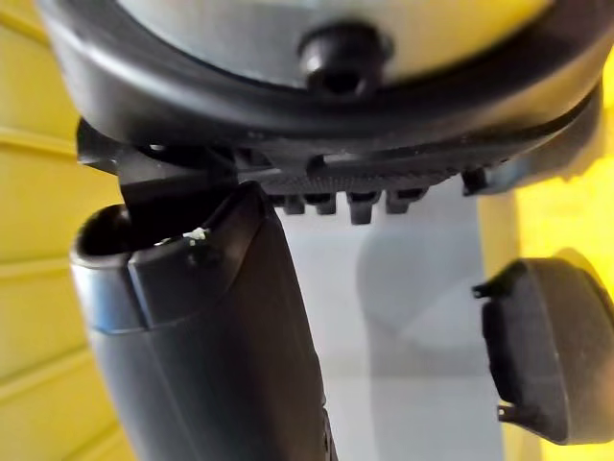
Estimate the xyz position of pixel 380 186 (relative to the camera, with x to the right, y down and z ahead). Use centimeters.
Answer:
(2.7, -1.9, 11.6)

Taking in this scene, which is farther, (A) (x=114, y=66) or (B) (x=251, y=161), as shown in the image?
(B) (x=251, y=161)

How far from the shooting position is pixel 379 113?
0.083 meters

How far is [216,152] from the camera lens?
108 mm

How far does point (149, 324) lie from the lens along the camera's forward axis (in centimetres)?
4.9

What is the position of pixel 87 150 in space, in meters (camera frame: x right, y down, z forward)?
(-0.069, -0.026, 0.089)

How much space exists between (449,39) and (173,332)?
9.2 cm

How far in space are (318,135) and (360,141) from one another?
1.3 centimetres

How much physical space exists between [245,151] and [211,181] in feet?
0.061

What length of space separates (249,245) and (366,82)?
0.053m

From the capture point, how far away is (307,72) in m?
0.076

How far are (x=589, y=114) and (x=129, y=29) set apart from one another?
0.177 meters

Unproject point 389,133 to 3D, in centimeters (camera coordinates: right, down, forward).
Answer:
(2.3, -3.0, 8.5)

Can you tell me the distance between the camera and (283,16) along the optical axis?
71 mm

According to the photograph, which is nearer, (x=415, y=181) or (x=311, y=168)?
(x=415, y=181)

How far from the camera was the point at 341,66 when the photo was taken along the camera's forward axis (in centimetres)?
7.5

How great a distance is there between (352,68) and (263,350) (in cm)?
7.1

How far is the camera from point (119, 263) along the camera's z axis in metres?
0.048

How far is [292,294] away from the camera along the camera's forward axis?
72mm

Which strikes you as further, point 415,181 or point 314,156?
point 314,156

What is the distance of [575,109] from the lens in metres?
0.056
